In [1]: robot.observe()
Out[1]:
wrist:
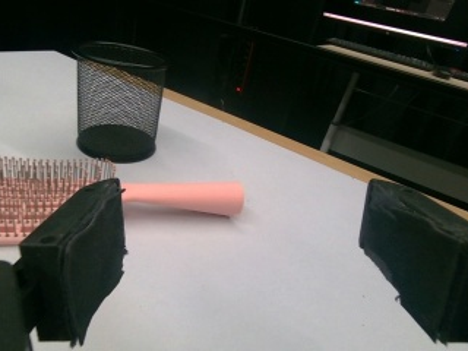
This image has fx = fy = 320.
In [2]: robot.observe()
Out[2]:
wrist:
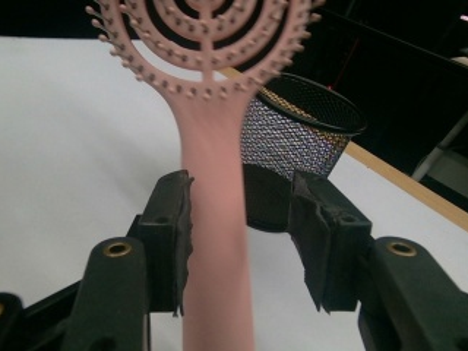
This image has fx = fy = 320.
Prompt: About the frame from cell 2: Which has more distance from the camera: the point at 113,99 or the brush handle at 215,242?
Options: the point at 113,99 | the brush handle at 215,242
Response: the point at 113,99

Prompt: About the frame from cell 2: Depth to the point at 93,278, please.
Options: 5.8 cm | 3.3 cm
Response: 5.8 cm

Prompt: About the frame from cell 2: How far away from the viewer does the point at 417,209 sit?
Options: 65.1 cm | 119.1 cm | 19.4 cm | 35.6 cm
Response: 35.6 cm

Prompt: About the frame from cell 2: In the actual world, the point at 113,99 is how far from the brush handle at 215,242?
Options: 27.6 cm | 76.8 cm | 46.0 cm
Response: 27.6 cm

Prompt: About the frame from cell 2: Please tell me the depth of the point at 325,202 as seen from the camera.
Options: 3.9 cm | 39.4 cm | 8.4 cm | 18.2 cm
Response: 8.4 cm

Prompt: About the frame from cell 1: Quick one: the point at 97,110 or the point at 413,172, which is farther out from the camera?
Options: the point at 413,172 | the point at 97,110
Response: the point at 413,172

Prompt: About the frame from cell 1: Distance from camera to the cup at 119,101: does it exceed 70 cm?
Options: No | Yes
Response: No

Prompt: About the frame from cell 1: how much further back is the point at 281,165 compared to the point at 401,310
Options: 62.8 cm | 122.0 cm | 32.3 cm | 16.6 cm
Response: 16.6 cm

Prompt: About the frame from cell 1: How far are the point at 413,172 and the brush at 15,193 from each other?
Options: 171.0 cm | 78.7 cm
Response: 171.0 cm

